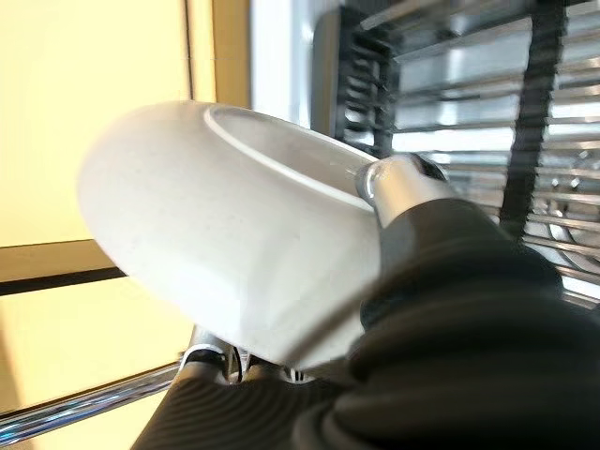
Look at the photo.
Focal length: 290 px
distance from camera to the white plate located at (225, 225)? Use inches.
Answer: about 3.2 inches
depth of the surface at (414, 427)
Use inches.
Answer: about 1.8 inches
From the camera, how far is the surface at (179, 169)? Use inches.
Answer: about 3.5 inches
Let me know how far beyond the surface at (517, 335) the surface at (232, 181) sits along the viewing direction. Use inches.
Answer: about 1.7 inches
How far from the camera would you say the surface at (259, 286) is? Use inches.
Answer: about 3.2 inches
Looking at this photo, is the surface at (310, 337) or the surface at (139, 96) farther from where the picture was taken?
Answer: the surface at (139, 96)
